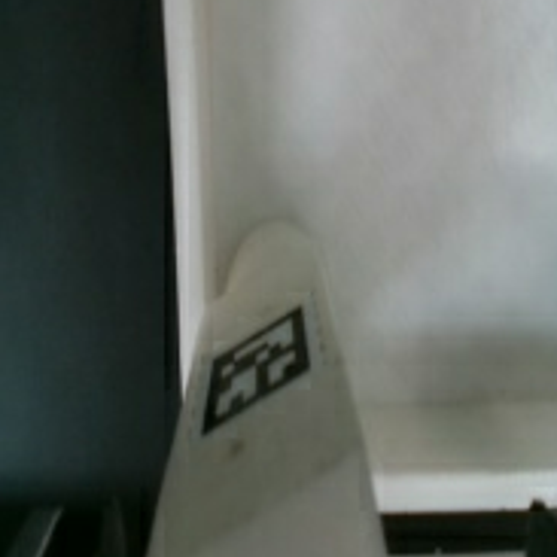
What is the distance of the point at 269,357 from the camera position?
0.091m

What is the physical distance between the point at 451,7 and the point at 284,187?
2.23 inches

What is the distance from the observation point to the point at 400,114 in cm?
14.3

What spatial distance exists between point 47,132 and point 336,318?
9.2 cm

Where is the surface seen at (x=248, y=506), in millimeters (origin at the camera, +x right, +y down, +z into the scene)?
(-4, 17, 62)

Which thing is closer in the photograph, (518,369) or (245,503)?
(245,503)

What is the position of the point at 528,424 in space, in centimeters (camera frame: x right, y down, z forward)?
(7.8, 2.6, 14.9)

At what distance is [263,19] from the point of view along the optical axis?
0.139m

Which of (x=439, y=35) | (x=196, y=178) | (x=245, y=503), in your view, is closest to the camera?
(x=245, y=503)

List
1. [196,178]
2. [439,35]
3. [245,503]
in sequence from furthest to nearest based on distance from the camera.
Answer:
[439,35]
[196,178]
[245,503]

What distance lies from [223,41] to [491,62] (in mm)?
79

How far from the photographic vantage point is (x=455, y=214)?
14.8cm

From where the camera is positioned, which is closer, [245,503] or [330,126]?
[245,503]

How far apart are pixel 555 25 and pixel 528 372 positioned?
61mm

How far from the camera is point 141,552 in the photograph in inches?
6.52

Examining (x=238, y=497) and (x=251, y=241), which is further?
(x=251, y=241)

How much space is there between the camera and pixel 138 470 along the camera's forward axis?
16.1 centimetres

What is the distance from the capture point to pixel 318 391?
77mm

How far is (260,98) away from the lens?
142mm

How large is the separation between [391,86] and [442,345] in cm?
5.0

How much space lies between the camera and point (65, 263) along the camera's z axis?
0.150 metres

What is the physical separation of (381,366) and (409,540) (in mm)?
40

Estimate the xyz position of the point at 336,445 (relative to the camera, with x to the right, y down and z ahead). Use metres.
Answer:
(0.008, 0.013, 0.065)
